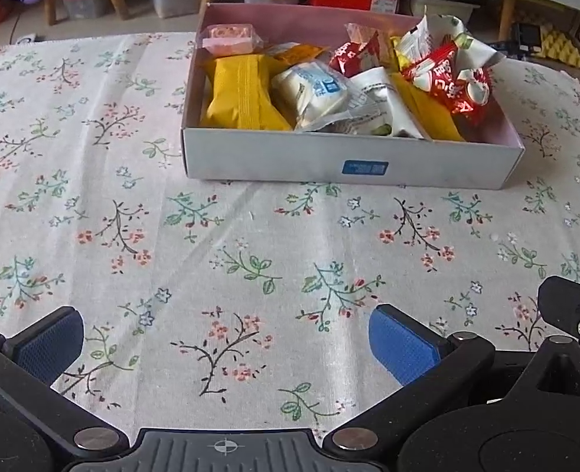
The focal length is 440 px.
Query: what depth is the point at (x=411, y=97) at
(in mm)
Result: Roughly 319 mm from the viewpoint.
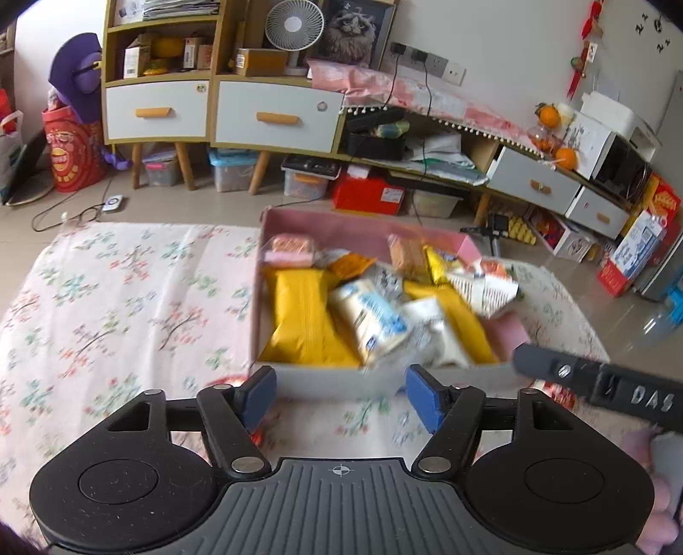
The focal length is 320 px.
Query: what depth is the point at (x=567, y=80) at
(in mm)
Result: Roughly 909 mm from the viewpoint.
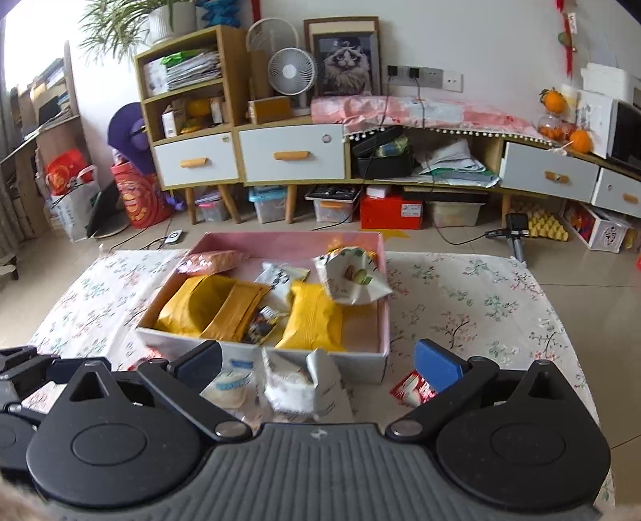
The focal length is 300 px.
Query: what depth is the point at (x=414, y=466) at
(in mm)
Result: Roughly 44 mm from the viewpoint.
